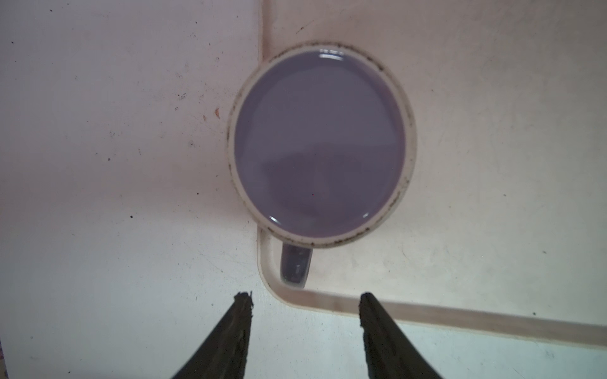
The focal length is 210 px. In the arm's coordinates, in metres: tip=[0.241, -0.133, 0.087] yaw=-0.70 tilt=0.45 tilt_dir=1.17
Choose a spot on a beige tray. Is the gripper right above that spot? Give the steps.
Beige tray: at (485, 254)
Spot straight below the gripper: (317, 249)
Gap right in the picture ~ 0.121 m
Gap up in the picture ~ 0.002 m
Picture right, in the arm's axes = (cos(yaw), sin(yaw)) = (cos(-0.70), sin(-0.70)) = (0.765, -0.644)
Picture up, in the arm's axes = (-sin(yaw), cos(yaw)) = (0.644, 0.765)
Move = gap right * picture right + gap up * picture up = 0.121 * (0.765, -0.644) + 0.002 * (0.644, 0.765) = (0.094, -0.076) m
Goal = tip + move = (0.241, -0.133) + (0.094, -0.076) = (0.335, -0.209) m
Distance to move = sqrt(0.094**2 + (-0.076)**2) = 0.121 m
Lined up (within 0.02 m)? 0.121 >= 0.02, so no
